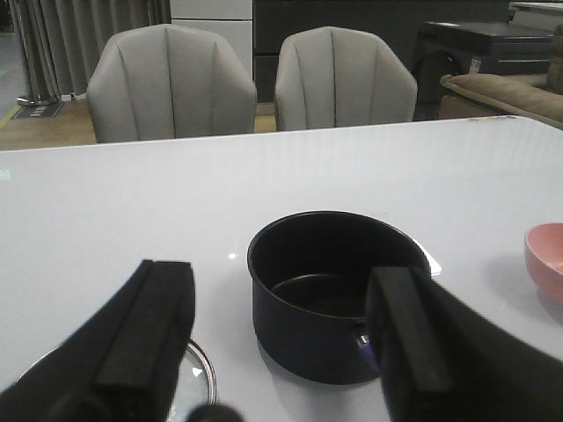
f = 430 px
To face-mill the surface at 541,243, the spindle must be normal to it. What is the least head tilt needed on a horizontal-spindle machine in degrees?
42 deg
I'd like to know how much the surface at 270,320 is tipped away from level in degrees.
85 deg
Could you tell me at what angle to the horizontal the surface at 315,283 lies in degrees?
6 deg
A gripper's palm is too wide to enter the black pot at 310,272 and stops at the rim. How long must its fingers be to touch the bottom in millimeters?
85mm
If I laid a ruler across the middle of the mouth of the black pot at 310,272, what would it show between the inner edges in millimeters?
152mm
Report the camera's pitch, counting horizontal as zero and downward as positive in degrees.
30 deg
